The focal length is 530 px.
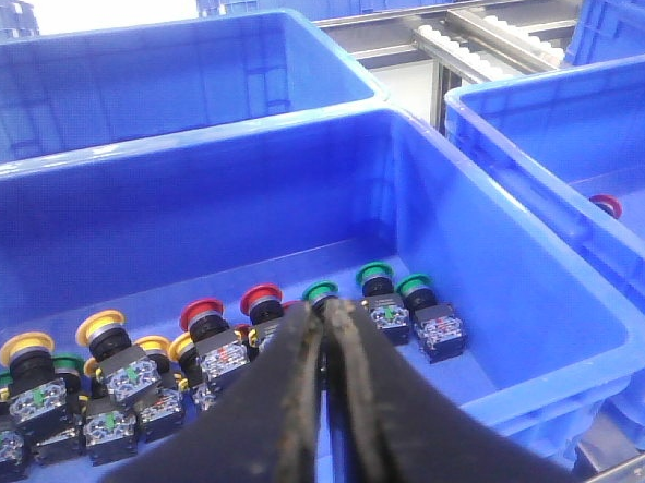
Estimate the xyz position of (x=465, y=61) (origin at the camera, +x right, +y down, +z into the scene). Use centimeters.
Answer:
(28.5, -36.0, 105.7)

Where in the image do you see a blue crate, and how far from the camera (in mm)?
(517, 273), 389 mm

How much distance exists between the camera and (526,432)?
293 mm

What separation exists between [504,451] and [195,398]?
1.292ft

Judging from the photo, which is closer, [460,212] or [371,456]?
[371,456]

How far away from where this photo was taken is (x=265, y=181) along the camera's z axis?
0.508 meters

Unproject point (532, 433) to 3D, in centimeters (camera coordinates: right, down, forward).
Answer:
(11.3, 10.3, 29.6)

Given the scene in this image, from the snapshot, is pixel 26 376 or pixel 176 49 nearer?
pixel 26 376

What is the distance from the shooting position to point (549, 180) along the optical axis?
16.36 inches

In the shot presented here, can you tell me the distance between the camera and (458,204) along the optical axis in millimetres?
440

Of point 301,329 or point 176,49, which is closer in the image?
point 301,329

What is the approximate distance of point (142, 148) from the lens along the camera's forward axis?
44.9 cm

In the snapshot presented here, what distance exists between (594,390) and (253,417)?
0.269 metres

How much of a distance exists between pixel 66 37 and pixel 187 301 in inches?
15.21

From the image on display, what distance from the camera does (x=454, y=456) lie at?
0.064m

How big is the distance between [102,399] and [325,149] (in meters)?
0.285

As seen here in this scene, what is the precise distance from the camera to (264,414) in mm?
75

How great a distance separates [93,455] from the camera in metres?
0.402
